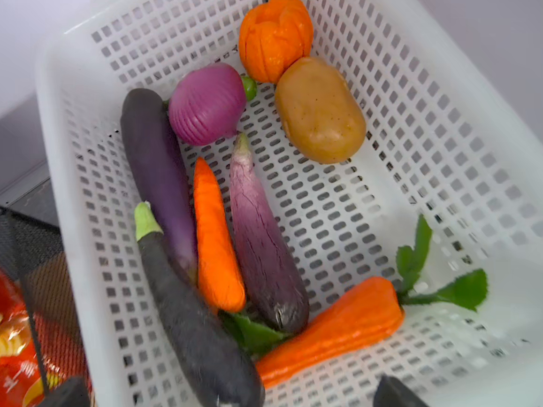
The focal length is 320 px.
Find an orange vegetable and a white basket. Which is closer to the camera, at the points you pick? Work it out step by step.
Orange vegetable: at (275, 38), depth ~ 26.7 cm
White basket: at (458, 162), depth ~ 20.0 cm
Depths: 20.0 < 26.7
Closer: white basket
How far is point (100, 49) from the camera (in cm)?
28.8
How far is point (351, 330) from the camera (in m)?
0.217
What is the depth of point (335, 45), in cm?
27.2
